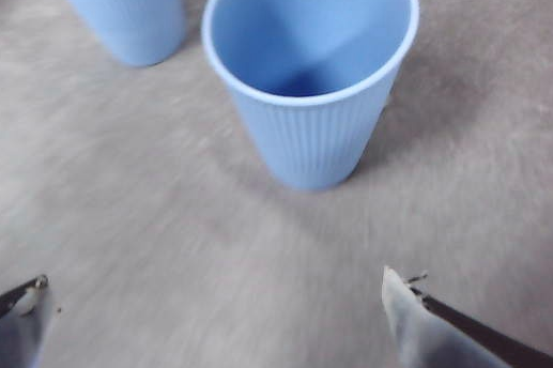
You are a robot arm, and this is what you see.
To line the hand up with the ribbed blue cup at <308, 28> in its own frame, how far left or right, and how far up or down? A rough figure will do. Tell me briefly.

It's 4 centimetres right and 6 centimetres up.

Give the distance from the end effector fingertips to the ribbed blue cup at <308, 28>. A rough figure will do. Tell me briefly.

About 16 centimetres.

